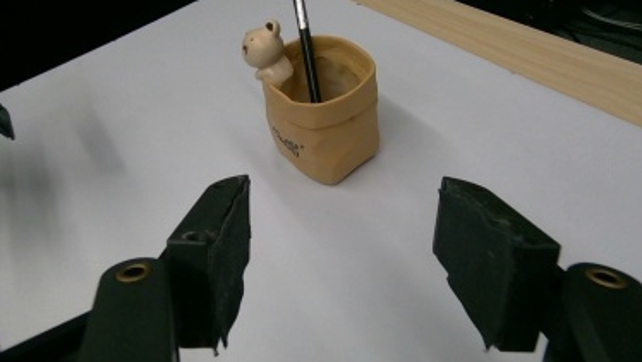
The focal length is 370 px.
**Quick one: depth of pixel column 287, row 33?**
~0.419 m

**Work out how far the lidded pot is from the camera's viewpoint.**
This photo doesn't show any lidded pot.

**Is the camera more than 0.13 m away from pixel column 608, row 122? (yes/no)**
Yes

